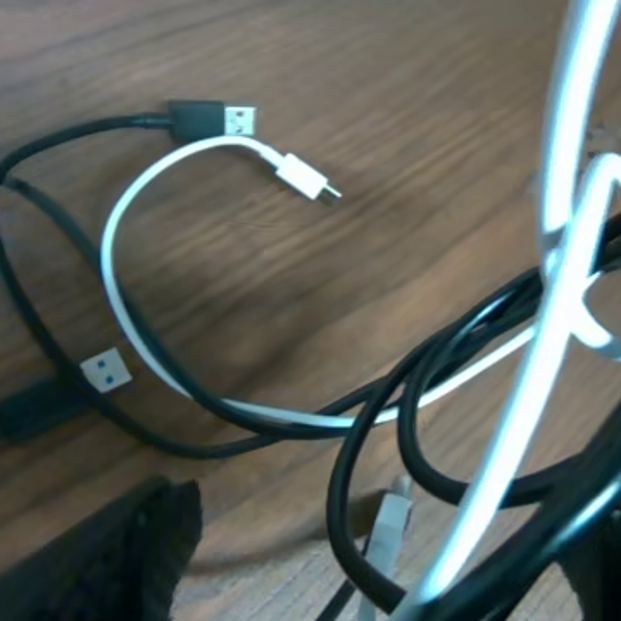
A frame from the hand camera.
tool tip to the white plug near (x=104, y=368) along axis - 3.6 inches
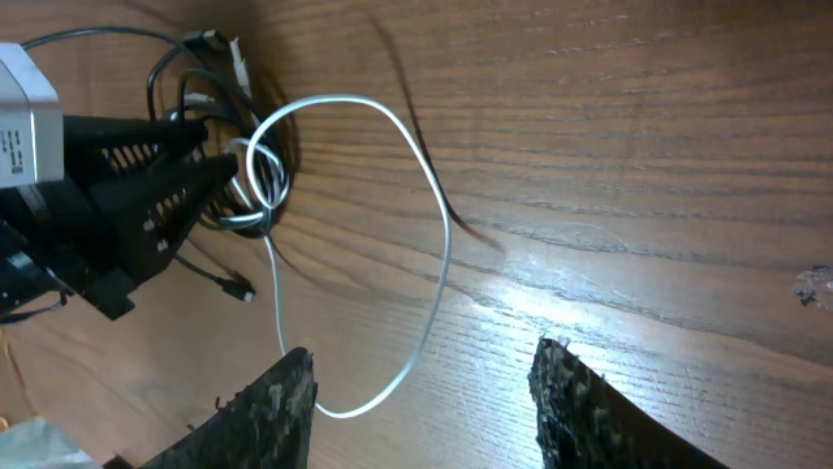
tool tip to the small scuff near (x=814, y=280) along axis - 2.3 inches
